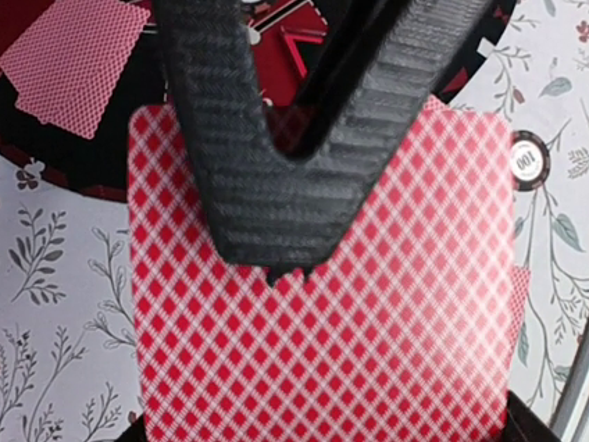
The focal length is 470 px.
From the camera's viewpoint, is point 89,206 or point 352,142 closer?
point 352,142

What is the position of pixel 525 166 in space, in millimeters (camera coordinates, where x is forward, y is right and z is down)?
(276, 148, -33)

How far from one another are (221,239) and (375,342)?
0.095 ft

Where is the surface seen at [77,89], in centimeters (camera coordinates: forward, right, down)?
(26.4, -13.5, -7.8)

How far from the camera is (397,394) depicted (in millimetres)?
72

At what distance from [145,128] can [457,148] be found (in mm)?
49

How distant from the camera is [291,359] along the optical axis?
71 mm

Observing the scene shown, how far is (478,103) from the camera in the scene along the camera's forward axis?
275 mm

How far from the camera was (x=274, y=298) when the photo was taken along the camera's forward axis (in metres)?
0.07

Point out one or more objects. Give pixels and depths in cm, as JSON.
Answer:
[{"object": "cards", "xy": [328, 378], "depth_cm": 7.2}]

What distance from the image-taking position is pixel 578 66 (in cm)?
27.9

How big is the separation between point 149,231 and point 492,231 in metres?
0.05

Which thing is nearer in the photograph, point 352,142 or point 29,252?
point 352,142

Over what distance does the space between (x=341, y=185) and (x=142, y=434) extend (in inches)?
2.12

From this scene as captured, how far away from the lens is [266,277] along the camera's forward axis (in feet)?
0.23

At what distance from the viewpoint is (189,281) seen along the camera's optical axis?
7.0 cm

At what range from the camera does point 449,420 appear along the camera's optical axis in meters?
0.07
